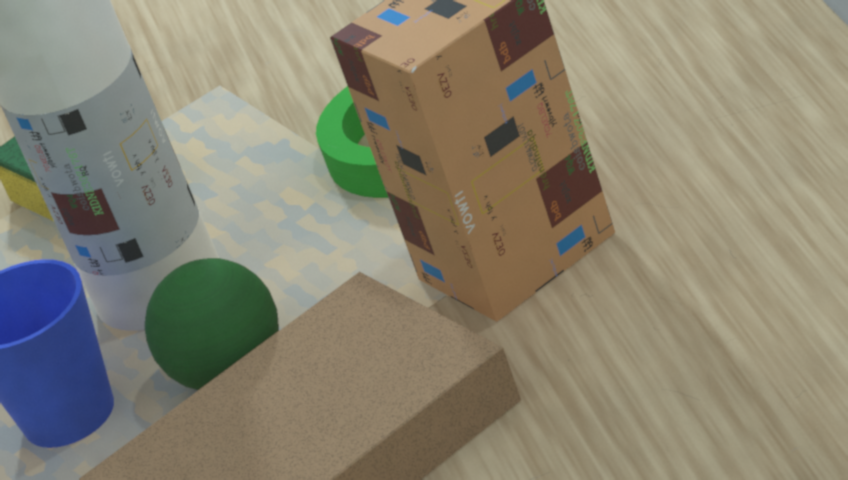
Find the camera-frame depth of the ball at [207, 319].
1.32 m
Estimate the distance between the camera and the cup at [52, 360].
1.32 m
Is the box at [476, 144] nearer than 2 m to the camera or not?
Yes
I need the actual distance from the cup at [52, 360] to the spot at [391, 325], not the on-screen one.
0.18 m
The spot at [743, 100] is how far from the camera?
1.44 m
